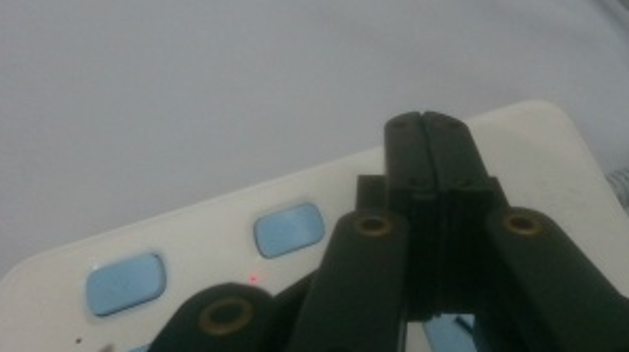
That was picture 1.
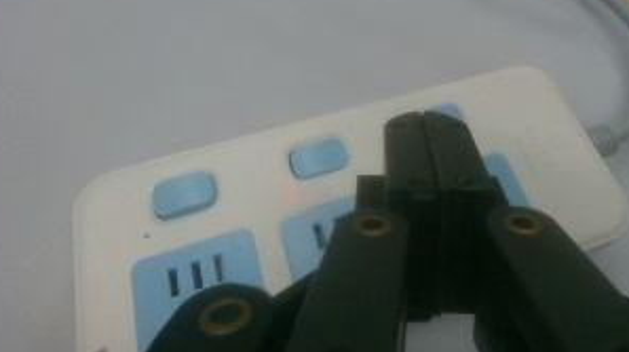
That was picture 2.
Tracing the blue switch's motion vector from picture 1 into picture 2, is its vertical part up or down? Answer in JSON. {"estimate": "up"}
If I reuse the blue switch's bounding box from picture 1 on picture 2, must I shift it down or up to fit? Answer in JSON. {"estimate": "up"}
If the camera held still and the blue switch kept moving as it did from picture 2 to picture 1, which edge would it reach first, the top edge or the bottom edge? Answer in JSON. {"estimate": "the bottom edge"}
